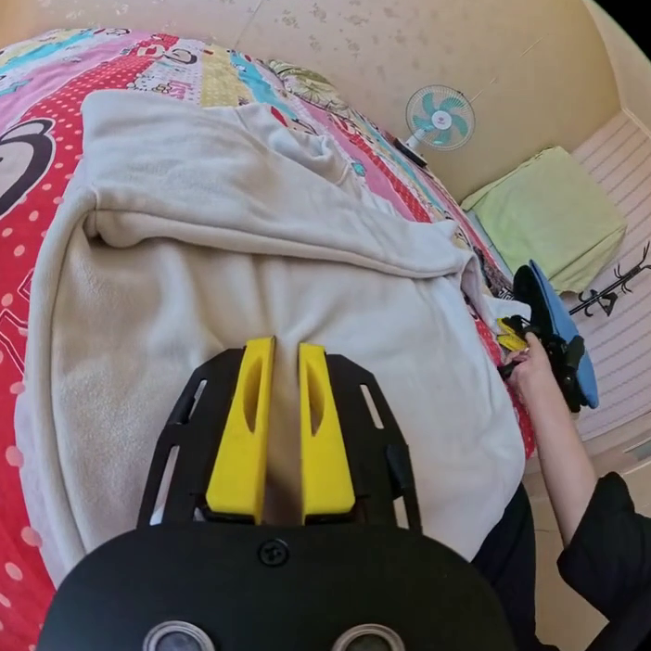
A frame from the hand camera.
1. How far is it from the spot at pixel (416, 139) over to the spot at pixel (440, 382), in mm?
I get 1589 mm.
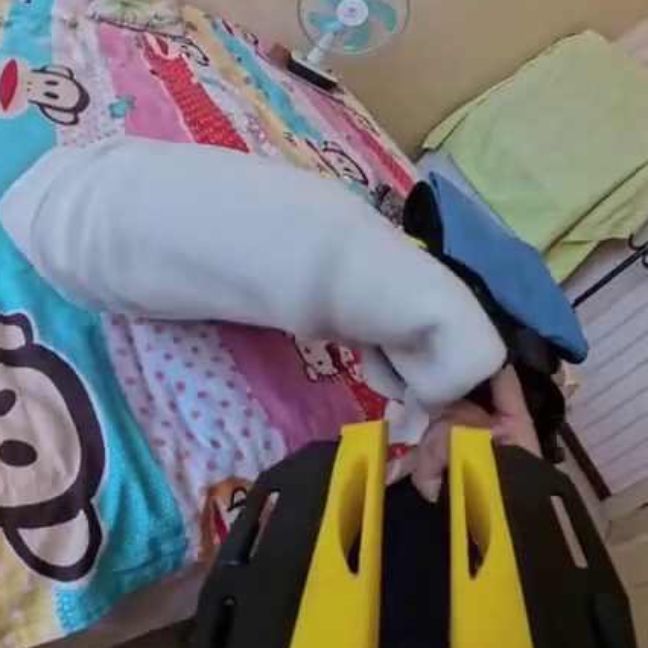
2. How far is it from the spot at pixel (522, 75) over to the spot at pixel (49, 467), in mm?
I get 2655 mm.
